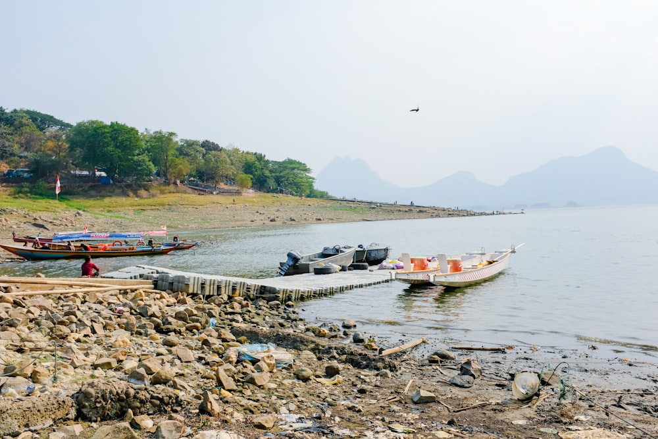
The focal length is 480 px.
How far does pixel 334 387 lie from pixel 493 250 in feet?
114

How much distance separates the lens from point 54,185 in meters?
70.8

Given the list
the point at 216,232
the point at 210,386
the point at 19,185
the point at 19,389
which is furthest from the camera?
the point at 19,185

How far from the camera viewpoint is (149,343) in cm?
967

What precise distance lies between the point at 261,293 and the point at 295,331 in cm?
526

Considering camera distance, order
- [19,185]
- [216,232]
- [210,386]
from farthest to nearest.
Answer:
[19,185] > [216,232] > [210,386]

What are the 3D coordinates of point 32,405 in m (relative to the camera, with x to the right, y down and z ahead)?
(-3.44, 2.15, 5.60)

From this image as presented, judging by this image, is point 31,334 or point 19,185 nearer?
point 31,334

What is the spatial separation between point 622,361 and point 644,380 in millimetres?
1273

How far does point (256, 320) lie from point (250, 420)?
7.36m

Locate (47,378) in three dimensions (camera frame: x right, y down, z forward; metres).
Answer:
(-3.83, 2.16, 6.57)

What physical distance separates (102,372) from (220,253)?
2854 centimetres

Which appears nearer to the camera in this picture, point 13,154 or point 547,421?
point 547,421

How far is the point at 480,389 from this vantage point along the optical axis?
26.9 feet

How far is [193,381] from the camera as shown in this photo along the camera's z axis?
24.1 ft

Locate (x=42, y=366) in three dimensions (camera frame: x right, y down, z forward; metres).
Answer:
(-4.08, 2.09, 6.88)

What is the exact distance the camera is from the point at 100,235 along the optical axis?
1366 inches

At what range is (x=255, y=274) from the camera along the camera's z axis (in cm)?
2483

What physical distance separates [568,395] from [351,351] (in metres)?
3.99

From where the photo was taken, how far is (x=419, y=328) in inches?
527

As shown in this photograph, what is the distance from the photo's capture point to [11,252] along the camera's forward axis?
103 feet

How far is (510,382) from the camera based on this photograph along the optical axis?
8523 mm

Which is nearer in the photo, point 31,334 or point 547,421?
point 547,421
